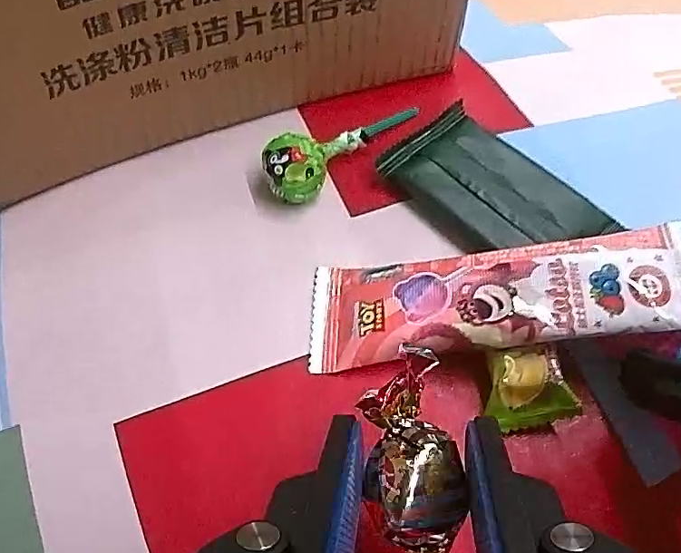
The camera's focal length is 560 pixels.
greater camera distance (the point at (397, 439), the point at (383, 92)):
The point at (383, 92).
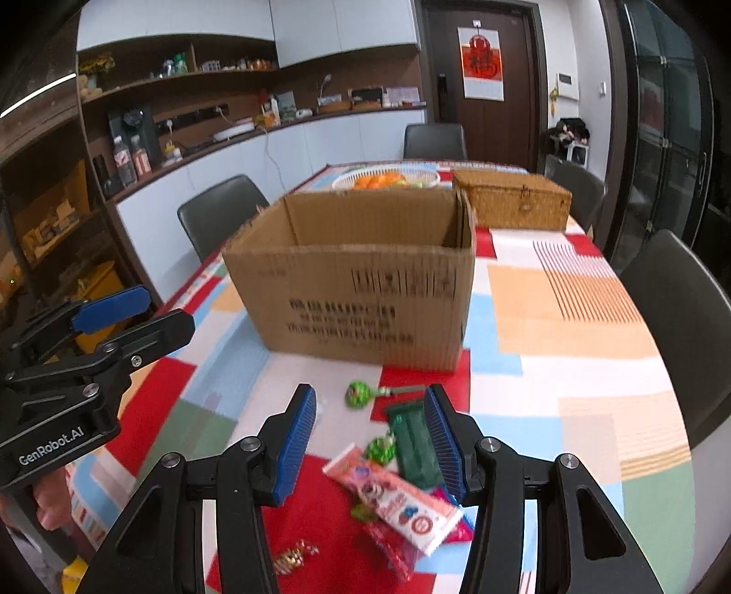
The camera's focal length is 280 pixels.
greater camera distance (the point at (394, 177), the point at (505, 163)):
The point at (505, 163).
